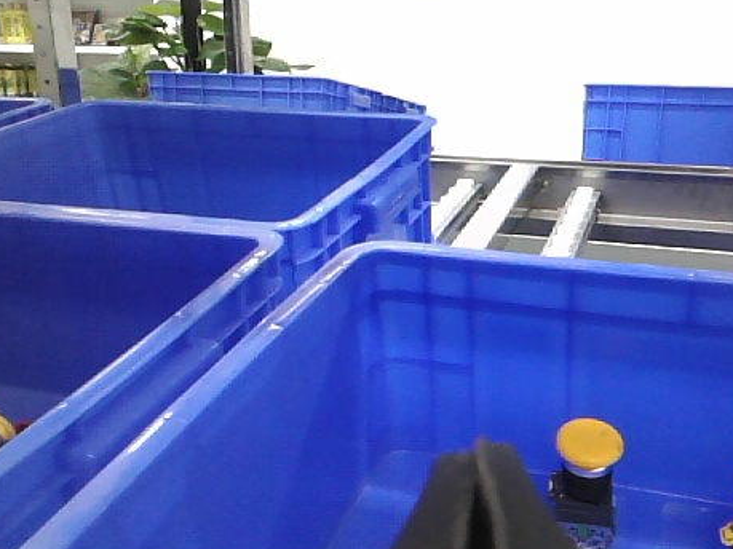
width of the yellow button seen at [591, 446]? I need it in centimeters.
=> 3.6cm
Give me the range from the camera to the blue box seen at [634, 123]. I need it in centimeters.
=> 119.9cm
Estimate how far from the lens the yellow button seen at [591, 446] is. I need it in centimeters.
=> 43.2cm
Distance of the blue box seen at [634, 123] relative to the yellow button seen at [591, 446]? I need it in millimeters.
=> 861mm
